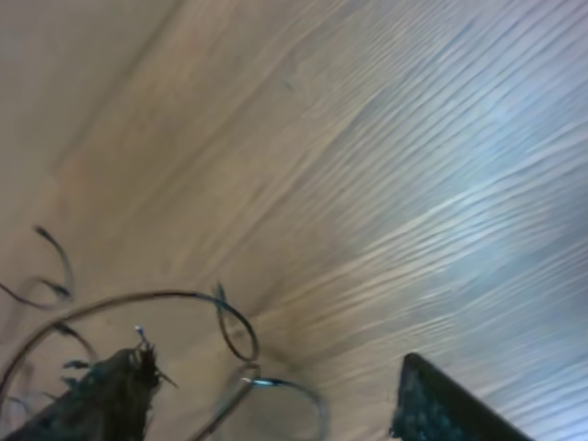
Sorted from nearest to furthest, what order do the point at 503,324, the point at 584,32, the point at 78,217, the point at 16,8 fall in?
1. the point at 584,32
2. the point at 503,324
3. the point at 16,8
4. the point at 78,217

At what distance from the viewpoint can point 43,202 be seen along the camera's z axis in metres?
0.730

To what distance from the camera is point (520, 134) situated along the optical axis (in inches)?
14.43

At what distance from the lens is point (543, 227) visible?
1.203 ft

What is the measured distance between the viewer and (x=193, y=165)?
550 millimetres

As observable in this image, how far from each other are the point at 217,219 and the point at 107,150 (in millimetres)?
227

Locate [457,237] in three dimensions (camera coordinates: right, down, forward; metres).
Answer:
(0.149, 0.015, 0.401)

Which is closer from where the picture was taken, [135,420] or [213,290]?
[135,420]

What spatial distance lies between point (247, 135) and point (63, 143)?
352mm

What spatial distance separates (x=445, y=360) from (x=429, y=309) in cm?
5.0

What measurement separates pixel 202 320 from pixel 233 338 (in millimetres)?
53

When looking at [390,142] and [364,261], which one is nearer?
[390,142]

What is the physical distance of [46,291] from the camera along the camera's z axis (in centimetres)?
75.7

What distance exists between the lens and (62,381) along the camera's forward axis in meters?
0.761

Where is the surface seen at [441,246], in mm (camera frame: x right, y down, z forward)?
(137, 24, 409)

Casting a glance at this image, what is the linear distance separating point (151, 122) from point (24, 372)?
596 millimetres

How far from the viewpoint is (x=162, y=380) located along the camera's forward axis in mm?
624

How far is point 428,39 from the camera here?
0.394m

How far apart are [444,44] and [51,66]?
454mm

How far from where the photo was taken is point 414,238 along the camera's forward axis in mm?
420

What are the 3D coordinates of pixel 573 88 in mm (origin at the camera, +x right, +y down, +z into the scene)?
(220, -104, 345)

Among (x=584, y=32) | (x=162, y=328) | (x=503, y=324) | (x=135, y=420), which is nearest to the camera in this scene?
(x=135, y=420)

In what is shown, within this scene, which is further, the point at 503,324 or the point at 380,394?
the point at 380,394
